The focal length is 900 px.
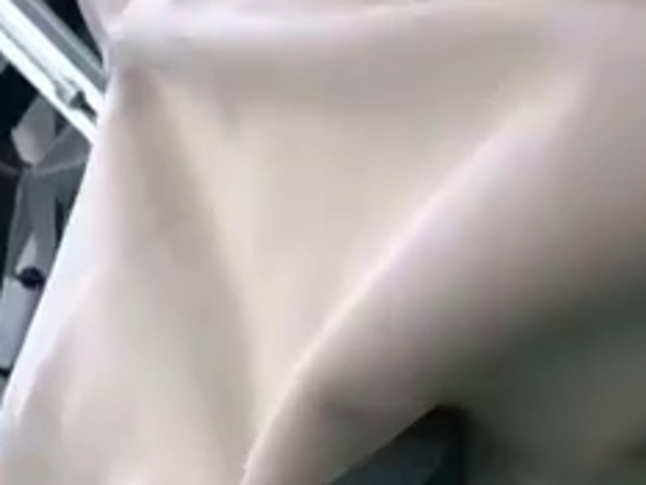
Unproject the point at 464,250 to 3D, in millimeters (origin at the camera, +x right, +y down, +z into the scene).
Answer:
(16, 1, 100)

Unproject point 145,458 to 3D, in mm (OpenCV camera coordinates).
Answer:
(-31, 39, 172)

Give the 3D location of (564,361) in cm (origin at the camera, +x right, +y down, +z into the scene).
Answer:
(2.7, 1.3, 9.8)

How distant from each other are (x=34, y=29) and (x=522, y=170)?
0.350 m

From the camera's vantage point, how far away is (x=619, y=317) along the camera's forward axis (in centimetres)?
9.3

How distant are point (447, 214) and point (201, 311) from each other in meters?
0.083

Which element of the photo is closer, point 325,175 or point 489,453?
point 489,453

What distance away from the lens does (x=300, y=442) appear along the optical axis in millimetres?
115

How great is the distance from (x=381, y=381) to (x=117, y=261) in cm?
10.3

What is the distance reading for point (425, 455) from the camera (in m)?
0.086

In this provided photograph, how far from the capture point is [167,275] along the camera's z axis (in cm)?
18.7

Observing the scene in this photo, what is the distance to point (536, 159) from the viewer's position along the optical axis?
97mm

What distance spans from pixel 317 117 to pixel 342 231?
2.2 centimetres

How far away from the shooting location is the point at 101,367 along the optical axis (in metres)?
0.189

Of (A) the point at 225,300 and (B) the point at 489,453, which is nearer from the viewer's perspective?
(B) the point at 489,453

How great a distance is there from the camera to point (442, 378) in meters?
0.103

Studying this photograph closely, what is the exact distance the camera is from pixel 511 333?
0.097 m

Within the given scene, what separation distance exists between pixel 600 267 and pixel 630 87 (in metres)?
0.019

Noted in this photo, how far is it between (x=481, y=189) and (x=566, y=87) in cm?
1.5

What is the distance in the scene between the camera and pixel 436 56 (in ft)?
0.418
